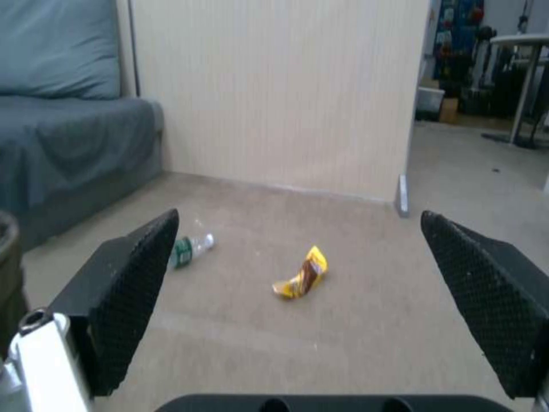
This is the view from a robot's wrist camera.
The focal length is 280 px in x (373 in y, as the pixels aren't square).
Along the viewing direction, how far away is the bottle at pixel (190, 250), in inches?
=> Estimated at 34.5 inches.
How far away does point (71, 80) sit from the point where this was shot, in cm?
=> Its depth is about 127.6 centimetres.
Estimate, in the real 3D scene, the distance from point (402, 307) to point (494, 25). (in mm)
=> Somewhere around 6556 millimetres.
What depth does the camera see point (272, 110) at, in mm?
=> The camera is 1398 millimetres from point (272, 110).
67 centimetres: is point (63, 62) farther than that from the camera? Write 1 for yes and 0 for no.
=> 1
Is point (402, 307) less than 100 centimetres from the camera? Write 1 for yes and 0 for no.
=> 1
